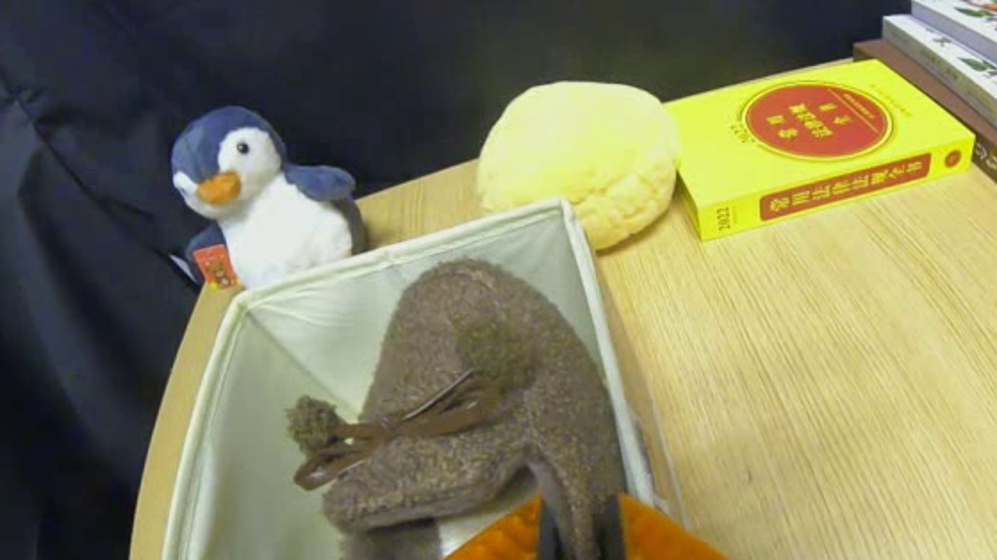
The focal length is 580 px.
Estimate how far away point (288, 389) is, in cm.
28.7
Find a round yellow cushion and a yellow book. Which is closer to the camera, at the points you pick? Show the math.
Round yellow cushion: at (578, 147), depth ≈ 39.4 cm
Yellow book: at (817, 138), depth ≈ 45.4 cm
Compare the depths: 39.4 < 45.4
Closer: round yellow cushion
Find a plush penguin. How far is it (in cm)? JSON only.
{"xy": [277, 209], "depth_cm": 43.6}
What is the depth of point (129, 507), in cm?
60.9
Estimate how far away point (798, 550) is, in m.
0.254
